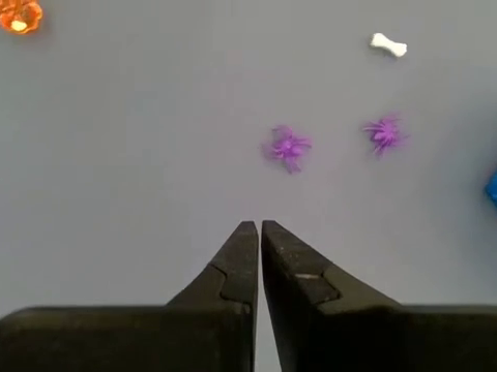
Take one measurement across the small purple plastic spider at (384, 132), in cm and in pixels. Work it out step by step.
Physical size ~ 2.1 cm
Edges: (379, 120), (392, 147)
Apparent size = sqrt((392 - 379)**2 + (147 - 120)**2) = 30 px
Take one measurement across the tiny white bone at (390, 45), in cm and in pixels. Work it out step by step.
Physical size ~ 2.5 cm
Edges: (373, 38), (405, 52)
Apparent size = sqrt((405 - 373)**2 + (52 - 38)**2) = 35 px
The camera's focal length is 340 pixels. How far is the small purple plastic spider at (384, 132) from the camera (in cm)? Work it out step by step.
Depth = focal length * physical size / apparent size = 340 * 2.1 / 30 = 23.8 cm
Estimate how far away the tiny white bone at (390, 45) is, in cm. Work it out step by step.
Depth = focal length * physical size / apparent size = 340 * 2.5 / 35 = 24.3 cm
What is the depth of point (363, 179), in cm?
23.0
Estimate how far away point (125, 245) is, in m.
0.20
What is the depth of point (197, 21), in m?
0.22
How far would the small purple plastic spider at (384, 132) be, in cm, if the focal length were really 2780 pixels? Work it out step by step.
Depth = focal length * physical size / apparent size = 2780 * 2.1 / 30 = 194.6 cm
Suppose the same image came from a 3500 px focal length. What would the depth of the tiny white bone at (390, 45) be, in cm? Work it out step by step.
Depth = focal length * physical size / apparent size = 3500 * 2.5 / 35 = 250.0 cm
